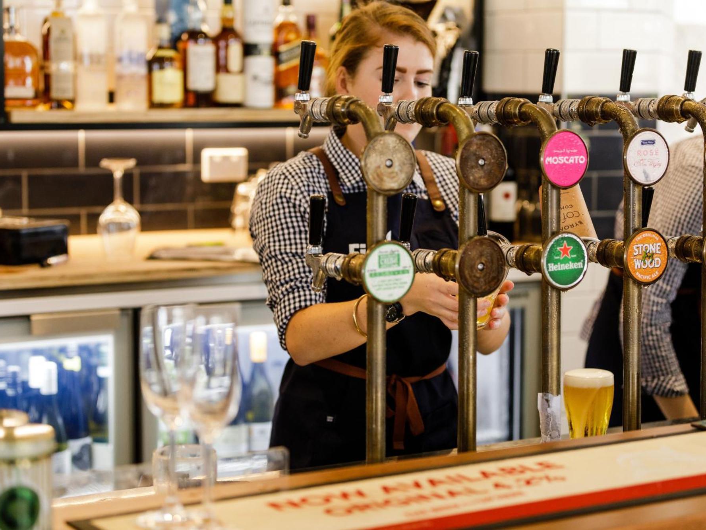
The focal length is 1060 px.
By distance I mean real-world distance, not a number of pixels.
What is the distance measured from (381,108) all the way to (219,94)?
2.24m

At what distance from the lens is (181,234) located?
3.75 meters

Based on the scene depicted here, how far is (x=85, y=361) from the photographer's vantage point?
305 cm

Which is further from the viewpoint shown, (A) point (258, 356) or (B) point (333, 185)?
(A) point (258, 356)

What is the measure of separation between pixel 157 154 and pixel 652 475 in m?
2.80

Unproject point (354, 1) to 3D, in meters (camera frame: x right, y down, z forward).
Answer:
(0.01, -0.92, 3.72)

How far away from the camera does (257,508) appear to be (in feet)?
3.49

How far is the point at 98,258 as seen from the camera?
10.5 feet

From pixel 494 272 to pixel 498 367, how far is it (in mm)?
2460

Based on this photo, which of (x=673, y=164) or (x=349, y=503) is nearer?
(x=349, y=503)

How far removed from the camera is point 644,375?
2149 mm

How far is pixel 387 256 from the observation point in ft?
3.91

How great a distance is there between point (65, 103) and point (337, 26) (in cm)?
99

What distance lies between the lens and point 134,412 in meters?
3.06

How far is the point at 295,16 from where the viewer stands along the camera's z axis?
3792 millimetres

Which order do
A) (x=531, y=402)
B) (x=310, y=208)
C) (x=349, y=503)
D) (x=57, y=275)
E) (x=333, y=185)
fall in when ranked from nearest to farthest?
(x=349, y=503) → (x=310, y=208) → (x=333, y=185) → (x=57, y=275) → (x=531, y=402)

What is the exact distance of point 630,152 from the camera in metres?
1.36

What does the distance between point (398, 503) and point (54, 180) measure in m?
2.75

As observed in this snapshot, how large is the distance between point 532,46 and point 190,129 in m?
1.23

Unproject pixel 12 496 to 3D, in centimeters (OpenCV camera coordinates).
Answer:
(-30, 20, 93)

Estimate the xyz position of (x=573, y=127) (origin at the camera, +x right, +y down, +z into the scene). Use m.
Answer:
(0.77, -0.48, 3.69)

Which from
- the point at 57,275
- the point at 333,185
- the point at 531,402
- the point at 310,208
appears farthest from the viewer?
the point at 531,402

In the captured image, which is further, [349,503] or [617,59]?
[617,59]
